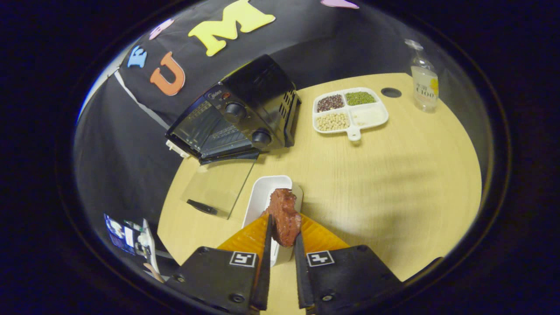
(1) Give me the range from the camera to the black toaster oven @ column 245, row 113.
Solution: about 20.5 cm
(2) Compute the depth of the surface at column 228, row 143 in camera coordinates.
Solution: about 38.0 cm
(3) In this photo, does the round wooden table @ column 393, row 183 lie less than 10 cm from the point the shot was taken from? Answer yes or no.
Solution: no
(4) Quick one: depth of the white divided tray @ column 350, row 111?
Solution: about 26.4 cm
(5) Where along the depth axis is the surface at column 245, row 166, counting from the camera?
Solution: about 34.5 cm
(6) Tell me how far into the scene the white rectangular dish @ column 262, row 197 sits, measured from the camera.
Solution: about 22.5 cm
